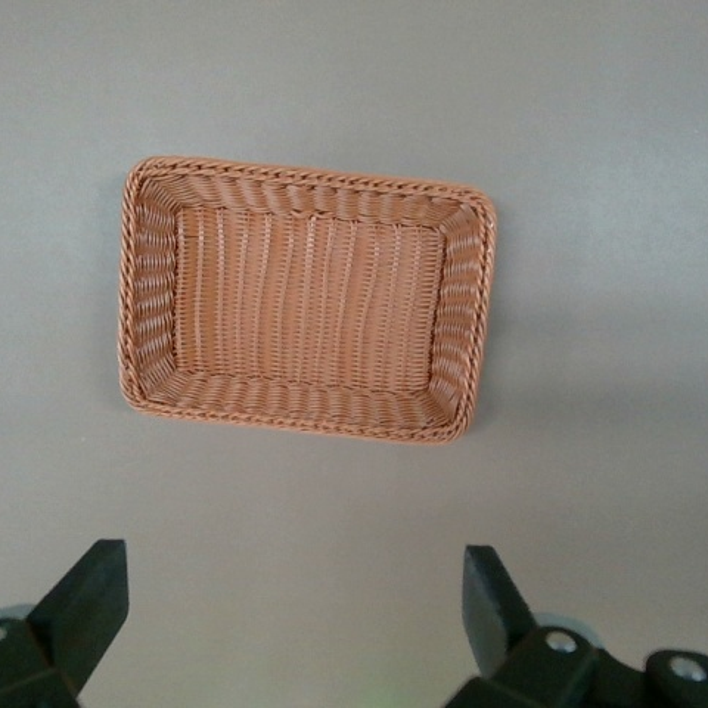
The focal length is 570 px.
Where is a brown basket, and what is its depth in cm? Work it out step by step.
Location: (295, 298)
Opposite edges: (121, 281), (485, 318)
Apparent size = √((485 - 121)² + (318 - 281)²) = 366 px
Physical size ≈ 34.4 cm
Depth = focal length × physical size / apparent size = 570 × 34.4 / 366 = 53.6 cm
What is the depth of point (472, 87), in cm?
56.1
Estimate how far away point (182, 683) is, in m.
0.672
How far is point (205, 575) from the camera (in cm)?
64.9
